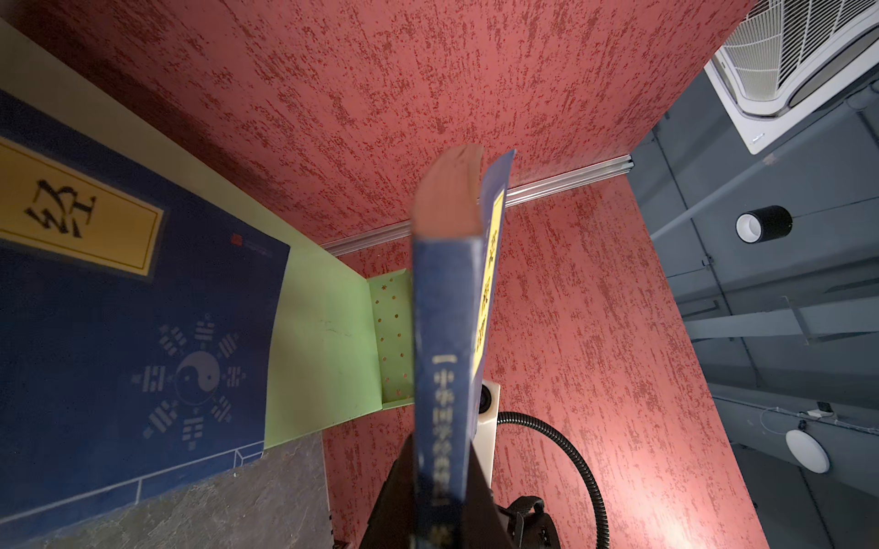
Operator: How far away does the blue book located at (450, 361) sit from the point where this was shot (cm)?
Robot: around 5.3 centimeters
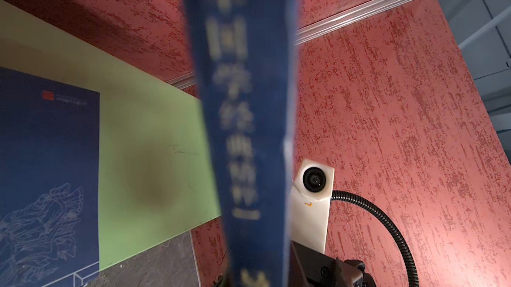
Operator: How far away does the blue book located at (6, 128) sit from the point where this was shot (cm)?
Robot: around 14.3 centimeters
